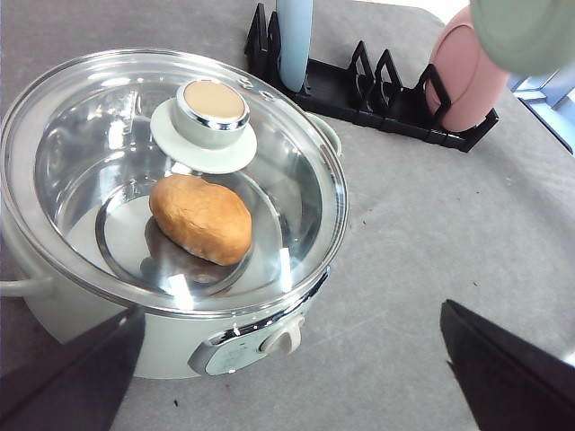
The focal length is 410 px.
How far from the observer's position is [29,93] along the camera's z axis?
27.2 centimetres

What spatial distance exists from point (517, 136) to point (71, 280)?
0.87 m

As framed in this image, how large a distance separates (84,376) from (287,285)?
199 mm

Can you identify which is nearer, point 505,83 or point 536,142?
point 505,83

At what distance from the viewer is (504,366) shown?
83mm

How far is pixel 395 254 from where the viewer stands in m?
0.52

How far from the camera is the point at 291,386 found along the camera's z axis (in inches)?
14.57

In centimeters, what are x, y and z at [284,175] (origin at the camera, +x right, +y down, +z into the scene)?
(-1.4, -3.8, 39.6)

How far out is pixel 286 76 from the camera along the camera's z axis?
558mm

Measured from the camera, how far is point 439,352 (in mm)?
454

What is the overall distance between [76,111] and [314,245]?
0.20 metres

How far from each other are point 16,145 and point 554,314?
0.64m

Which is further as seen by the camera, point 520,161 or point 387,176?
point 520,161

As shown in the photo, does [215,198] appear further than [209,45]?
No

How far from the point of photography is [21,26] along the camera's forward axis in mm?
507

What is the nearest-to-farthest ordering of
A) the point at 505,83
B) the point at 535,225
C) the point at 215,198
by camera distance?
1. the point at 215,198
2. the point at 505,83
3. the point at 535,225

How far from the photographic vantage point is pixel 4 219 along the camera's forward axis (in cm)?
24.0

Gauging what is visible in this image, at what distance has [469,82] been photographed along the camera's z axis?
61.0cm

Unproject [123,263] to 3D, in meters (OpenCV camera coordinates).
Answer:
(-0.145, 0.040, 0.340)

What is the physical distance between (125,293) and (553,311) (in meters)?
0.57

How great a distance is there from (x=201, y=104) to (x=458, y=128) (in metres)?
0.53

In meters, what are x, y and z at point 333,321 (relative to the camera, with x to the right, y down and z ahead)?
(0.036, 0.111, 0.427)

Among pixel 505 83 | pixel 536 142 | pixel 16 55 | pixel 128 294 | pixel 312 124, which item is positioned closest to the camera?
pixel 128 294
